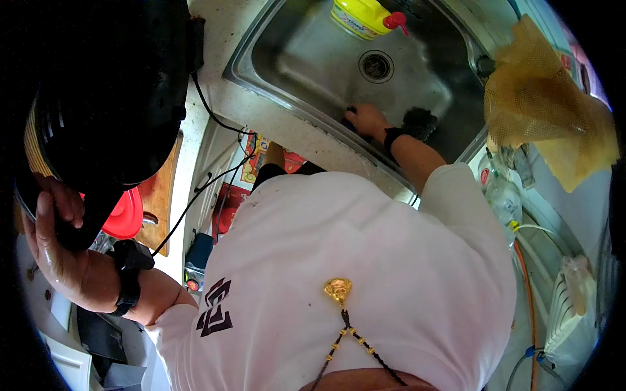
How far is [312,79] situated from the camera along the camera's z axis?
0.491 meters

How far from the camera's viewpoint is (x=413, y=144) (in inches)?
14.13

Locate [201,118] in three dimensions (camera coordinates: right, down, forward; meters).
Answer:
(-0.273, -0.211, 0.370)

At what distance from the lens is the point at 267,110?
0.374m

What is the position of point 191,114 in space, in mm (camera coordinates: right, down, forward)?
(-298, -222, 359)

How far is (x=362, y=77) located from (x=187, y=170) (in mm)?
568

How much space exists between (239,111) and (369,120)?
29.9cm

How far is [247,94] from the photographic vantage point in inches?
13.65

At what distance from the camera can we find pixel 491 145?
381 mm

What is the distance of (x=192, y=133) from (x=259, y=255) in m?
0.397

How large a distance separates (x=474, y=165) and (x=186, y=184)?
2.699ft

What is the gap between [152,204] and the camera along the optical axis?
482 mm

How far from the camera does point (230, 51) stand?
0.286 m

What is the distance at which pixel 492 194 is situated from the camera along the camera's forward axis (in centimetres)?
43.2

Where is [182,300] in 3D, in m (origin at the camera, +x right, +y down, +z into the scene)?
(-0.219, 0.145, 0.240)

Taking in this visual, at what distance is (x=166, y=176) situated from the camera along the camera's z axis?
426 millimetres
